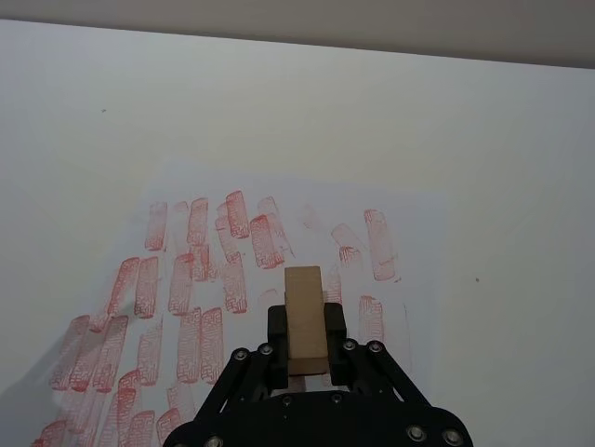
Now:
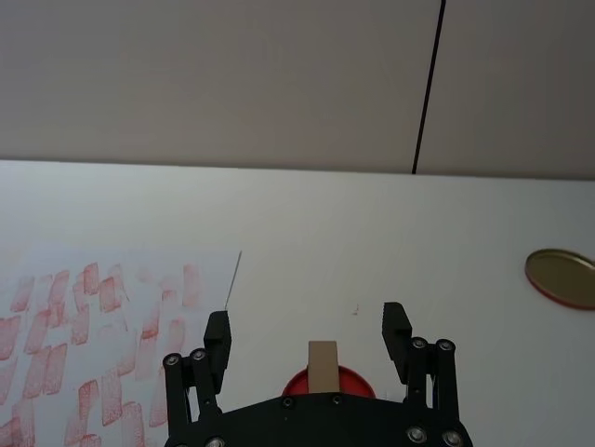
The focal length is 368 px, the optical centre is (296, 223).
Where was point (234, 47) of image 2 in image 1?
out of view
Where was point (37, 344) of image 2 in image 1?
[183, 302]
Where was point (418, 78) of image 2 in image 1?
out of view
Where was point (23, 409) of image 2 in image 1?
[180, 396]
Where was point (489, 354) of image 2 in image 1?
out of view
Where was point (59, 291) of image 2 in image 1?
[199, 227]
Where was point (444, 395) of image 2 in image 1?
on the gripper
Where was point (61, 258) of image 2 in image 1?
[196, 179]
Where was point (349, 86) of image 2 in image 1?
out of view
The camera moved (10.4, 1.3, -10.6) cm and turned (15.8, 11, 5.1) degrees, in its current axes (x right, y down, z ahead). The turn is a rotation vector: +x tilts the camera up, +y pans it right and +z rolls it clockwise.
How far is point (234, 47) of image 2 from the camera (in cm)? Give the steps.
In image 1: out of view, so can't triangulate
Depth by eye ≈ 36.7 cm
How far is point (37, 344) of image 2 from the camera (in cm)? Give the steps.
In image 1: (183, 302)
Lens distortion: small
Without the rotation = (183, 302) rotated by (-15.8, -11, -5.1) degrees = (95, 447)
Shift in y = 447 − 344 = 103 px
Pixels from centre = 447 − 223 = 224 px
Depth = (focal length × move down − pixels from centre × move ahead) / shift = (368 × 1.3 − 224 × (-10.6)) / 103 = (478.4 − (-2374.4)) / 103 = 2852.8 / 103 = 27.7 cm
